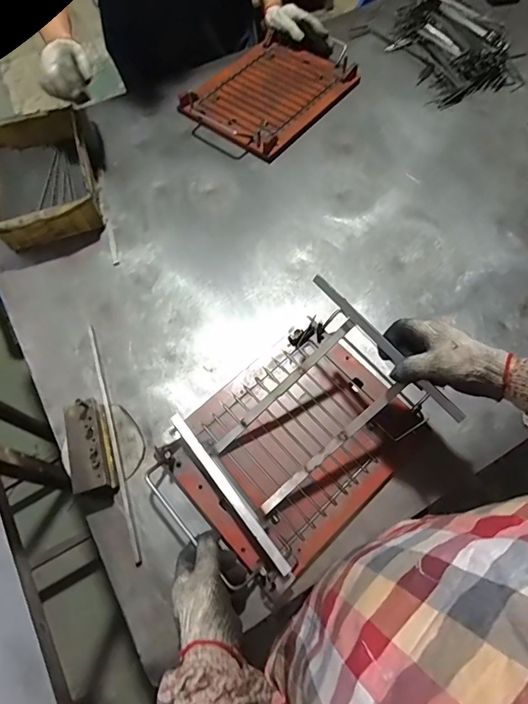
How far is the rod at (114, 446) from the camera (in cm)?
61.0
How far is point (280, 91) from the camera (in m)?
0.87
